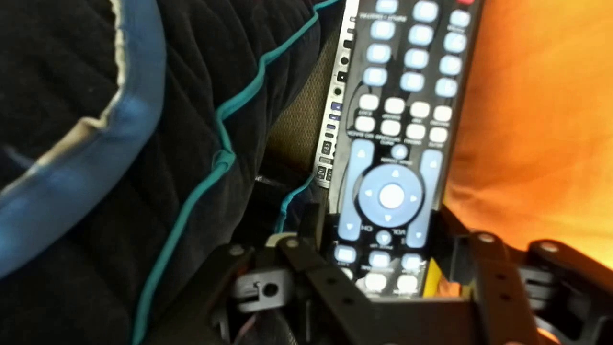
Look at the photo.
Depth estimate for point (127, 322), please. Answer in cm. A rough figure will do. 10 cm.
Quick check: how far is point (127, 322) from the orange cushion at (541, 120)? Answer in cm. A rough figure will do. 16 cm.
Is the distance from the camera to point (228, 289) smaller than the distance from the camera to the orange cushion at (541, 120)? Yes.
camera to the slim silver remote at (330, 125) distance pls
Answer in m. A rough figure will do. 0.32 m.
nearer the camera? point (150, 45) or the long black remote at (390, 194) Point (150, 45).
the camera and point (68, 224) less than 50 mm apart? No.
